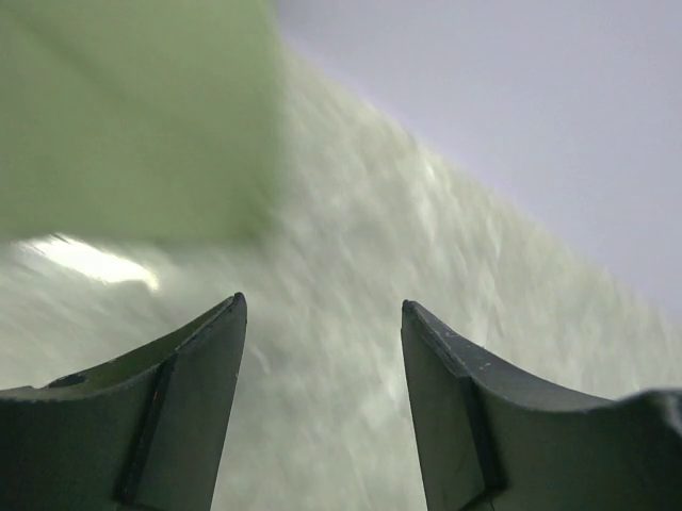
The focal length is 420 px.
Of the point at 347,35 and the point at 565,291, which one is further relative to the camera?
the point at 565,291

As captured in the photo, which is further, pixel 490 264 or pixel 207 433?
pixel 490 264

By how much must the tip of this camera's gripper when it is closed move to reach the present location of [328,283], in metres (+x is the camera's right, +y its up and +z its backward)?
(-0.004, -0.007, -0.250)

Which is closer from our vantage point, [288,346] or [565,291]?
[288,346]

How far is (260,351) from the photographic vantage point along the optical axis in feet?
1.198

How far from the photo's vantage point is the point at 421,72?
0.378 metres

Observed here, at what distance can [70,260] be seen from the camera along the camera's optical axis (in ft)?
1.001

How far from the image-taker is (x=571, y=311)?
1.846ft

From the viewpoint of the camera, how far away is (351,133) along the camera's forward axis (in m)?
0.423

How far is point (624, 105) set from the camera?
0.331 m

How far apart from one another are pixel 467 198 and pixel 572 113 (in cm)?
15.2

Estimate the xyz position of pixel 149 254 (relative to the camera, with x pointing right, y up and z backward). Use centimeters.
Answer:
(-15.1, 0.3, -33.0)

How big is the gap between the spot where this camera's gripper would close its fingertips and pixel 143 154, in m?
0.221

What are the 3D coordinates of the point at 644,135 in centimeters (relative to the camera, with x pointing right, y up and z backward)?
(26.0, 10.4, -35.1)

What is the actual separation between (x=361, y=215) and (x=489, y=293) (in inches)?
7.55

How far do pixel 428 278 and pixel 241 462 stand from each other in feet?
0.845

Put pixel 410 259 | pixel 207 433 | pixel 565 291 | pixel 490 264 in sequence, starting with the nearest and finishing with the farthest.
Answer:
pixel 207 433 → pixel 410 259 → pixel 490 264 → pixel 565 291

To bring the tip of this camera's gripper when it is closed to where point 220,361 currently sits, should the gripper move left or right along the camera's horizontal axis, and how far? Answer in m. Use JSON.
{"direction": "left", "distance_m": 0.028}

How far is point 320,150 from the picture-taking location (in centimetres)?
40.5

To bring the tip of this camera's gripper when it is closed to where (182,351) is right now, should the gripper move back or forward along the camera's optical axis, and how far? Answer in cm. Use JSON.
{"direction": "back", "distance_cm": 5.6}

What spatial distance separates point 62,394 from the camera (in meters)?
0.063

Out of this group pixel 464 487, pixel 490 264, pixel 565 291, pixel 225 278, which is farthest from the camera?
pixel 565 291

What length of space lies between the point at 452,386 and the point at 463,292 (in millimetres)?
410

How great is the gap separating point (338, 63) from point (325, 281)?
0.700 feet

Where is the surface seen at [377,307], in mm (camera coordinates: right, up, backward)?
(39, -49, -422)

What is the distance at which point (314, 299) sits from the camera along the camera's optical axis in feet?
1.286

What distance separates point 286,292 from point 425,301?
159mm
